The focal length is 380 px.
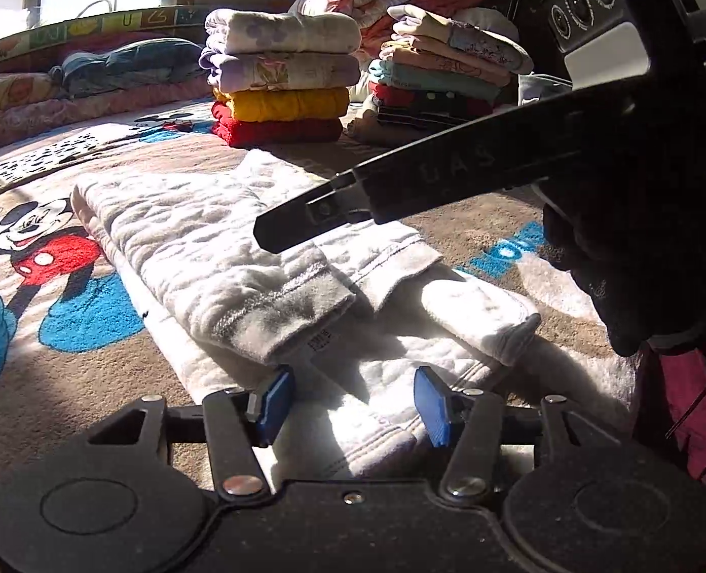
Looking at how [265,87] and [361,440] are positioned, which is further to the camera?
[265,87]

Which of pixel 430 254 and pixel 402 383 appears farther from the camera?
pixel 430 254

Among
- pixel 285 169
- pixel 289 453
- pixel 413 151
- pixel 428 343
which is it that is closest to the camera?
pixel 413 151

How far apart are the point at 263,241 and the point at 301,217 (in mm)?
24

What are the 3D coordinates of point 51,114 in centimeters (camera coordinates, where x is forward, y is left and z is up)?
(81.3, 95.2, 54.4)

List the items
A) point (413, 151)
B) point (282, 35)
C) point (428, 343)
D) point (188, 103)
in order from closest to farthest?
point (413, 151) → point (428, 343) → point (282, 35) → point (188, 103)

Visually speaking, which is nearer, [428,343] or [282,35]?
[428,343]

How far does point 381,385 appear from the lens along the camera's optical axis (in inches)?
6.45

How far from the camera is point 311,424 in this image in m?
0.14

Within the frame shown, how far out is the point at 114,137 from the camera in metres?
0.66

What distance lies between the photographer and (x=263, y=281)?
0.553 ft

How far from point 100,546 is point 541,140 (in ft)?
0.41

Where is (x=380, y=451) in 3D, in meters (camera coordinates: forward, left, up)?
(0.126, -0.010, -0.059)

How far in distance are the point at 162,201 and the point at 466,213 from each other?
0.31 metres

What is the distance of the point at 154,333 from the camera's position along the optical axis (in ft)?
0.58

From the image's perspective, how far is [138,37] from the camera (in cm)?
119.3

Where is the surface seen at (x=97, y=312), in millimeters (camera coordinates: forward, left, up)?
(208, 169, -17)

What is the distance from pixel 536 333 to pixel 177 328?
227 mm

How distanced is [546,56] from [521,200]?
3.323ft

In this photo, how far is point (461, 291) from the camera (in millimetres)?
219

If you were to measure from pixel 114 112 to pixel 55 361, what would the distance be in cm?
115.6

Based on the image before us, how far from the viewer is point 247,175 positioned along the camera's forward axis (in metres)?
0.32

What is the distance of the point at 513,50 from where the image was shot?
505 mm
